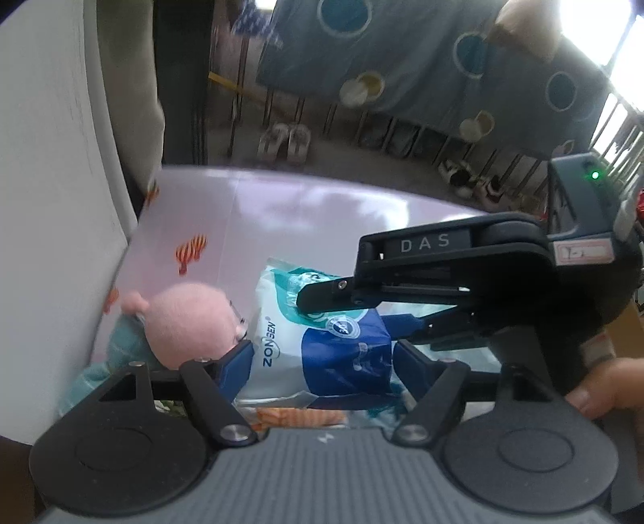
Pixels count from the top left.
> Give the pixel coordinates of the plush toy.
(189, 323)
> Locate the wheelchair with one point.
The camera can't see the wheelchair from here.
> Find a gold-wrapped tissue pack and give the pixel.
This image doesn't seem to have a gold-wrapped tissue pack in it.
> I need the actual distance from pixel (331, 83) to pixel (315, 368), not the on-screen one. Answer in cm.
Around 127.7 centimetres, point to point.
